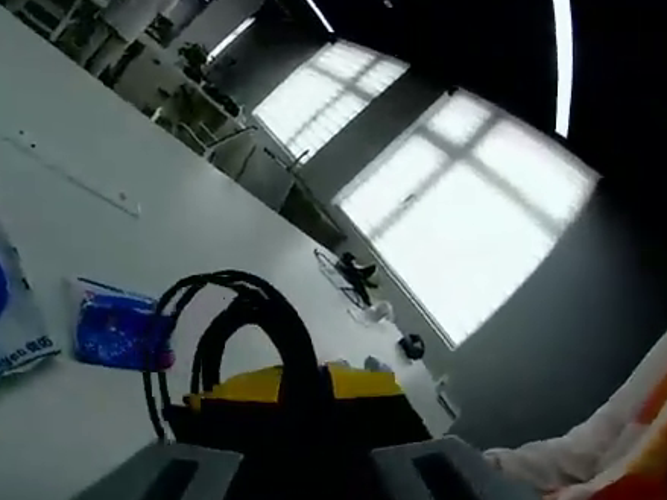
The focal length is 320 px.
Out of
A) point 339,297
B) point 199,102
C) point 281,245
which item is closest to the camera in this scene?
point 281,245

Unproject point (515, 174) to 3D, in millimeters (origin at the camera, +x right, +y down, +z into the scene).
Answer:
(1516, -588, 2280)

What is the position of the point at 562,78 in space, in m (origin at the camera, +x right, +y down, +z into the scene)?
(1.593, -1.099, 1.515)

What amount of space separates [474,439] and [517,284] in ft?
3.65

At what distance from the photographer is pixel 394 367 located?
1.13 meters

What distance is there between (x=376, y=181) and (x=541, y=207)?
151.7 centimetres

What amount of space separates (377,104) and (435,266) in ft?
6.25

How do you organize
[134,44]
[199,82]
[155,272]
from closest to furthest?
1. [155,272]
2. [134,44]
3. [199,82]

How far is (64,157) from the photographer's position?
1.232 feet

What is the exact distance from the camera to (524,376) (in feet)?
5.73

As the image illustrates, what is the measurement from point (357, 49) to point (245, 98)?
1993 mm

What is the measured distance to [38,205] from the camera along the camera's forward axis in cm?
27.6

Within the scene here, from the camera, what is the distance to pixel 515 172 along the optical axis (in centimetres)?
228.7

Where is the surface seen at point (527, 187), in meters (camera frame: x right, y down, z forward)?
(1.572, -0.461, 2.195)

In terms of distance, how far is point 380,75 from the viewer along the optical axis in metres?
3.44

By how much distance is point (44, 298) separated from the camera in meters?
0.22

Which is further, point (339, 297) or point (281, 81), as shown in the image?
point (281, 81)

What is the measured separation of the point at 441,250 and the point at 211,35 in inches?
205.65

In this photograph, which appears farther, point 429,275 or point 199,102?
point 199,102

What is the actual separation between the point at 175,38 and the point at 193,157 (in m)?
5.06

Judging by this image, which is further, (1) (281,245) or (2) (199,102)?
(2) (199,102)

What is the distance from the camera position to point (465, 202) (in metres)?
2.43

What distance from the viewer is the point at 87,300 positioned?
0.800 feet
